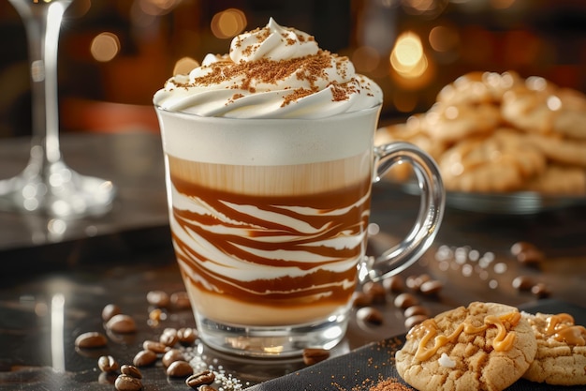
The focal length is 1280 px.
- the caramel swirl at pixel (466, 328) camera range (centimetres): 49
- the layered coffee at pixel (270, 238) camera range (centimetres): 52
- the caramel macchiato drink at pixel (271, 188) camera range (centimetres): 51
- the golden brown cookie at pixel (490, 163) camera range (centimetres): 78
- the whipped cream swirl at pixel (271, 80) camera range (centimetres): 51
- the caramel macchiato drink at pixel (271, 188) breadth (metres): 0.11
